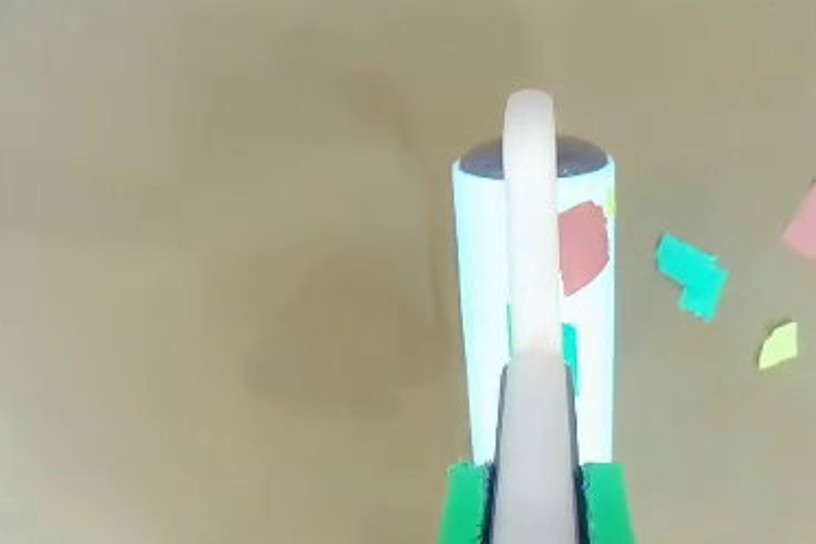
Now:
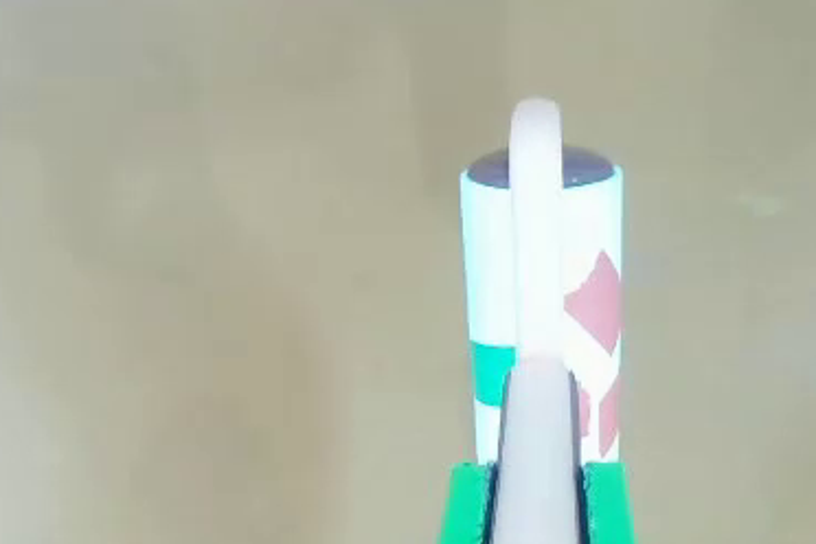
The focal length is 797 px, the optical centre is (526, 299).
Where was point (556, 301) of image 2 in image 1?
moved
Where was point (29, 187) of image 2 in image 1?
[279, 333]
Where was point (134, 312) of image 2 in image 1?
[433, 470]
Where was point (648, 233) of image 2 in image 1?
out of view
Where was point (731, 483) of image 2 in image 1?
out of view
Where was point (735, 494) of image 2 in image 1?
out of view
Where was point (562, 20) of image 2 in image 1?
out of view
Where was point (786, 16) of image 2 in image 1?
out of view
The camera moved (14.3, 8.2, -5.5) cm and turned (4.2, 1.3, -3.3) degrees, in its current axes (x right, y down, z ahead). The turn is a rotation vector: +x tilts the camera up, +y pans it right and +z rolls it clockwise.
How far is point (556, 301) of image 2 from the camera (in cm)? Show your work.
In image 1: it moved, so can't triangulate
Depth by eye: about 15.6 cm
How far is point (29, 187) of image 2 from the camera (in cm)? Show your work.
In image 1: (279, 333)
Lens distortion: too large to triangulate
Depth by eye: about 33.1 cm
